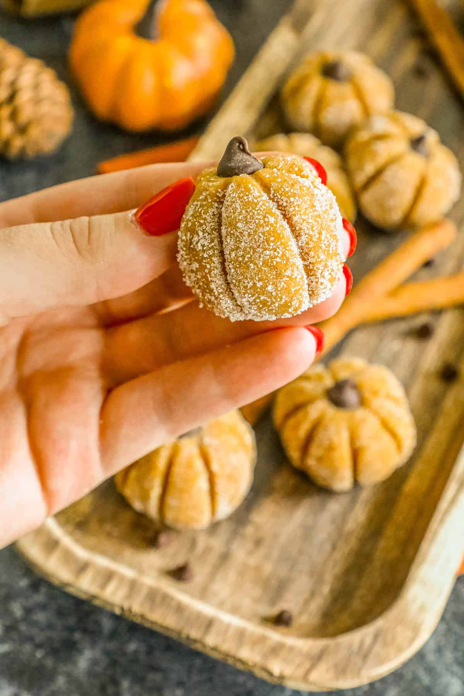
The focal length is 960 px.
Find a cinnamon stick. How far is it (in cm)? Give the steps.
Location: (389, 294)
Endpoints: (243, 411), (456, 232)
Apparent size = sqrt((456 - 243)^2 + (411 - 232)^2) = 278 px
True size ≈ 9.1 cm
Distance from the camera = focal length * true size / apparent size = 960 * 9.1 / 278 = 31.4 cm
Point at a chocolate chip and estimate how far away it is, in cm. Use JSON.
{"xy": [238, 159], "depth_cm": 19.9}
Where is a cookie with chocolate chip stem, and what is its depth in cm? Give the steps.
Location: (261, 236)
Endpoints: (243, 138), (263, 320)
Apparent size = sqrt((263 - 243)^2 + (320 - 138)^2) = 183 px
True size ≈ 3.8 cm
Distance from the camera = focal length * true size / apparent size = 960 * 3.8 / 183 = 19.9 cm
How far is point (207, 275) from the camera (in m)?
0.203
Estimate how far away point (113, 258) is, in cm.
20.7
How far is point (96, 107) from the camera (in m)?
0.351
